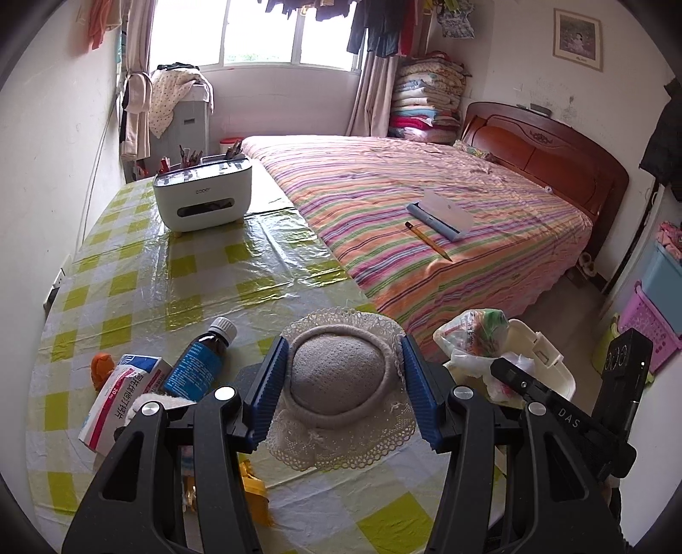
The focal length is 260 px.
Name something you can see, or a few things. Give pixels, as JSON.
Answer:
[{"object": "lace hat", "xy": [341, 384]}]

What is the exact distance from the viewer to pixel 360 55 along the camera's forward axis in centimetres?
209.6

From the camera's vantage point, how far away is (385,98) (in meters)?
2.321

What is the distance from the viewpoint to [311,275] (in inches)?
15.81

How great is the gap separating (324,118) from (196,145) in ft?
4.841

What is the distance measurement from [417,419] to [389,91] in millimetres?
3071

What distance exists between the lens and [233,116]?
6.767 ft

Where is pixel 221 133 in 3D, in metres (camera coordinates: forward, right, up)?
(2.108, -1.204, 1.445)

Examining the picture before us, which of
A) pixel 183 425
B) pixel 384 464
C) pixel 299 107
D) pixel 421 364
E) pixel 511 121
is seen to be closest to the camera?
pixel 183 425

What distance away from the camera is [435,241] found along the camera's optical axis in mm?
515

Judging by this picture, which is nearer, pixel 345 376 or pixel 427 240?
pixel 345 376

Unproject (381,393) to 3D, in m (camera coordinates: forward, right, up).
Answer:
(0.104, 0.017, -0.049)

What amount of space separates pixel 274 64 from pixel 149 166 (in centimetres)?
156.3

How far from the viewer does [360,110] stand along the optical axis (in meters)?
2.469

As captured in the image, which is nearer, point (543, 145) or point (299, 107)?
point (543, 145)

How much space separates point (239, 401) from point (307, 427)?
0.134 ft

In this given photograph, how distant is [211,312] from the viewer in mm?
317

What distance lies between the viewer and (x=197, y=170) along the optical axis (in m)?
0.422
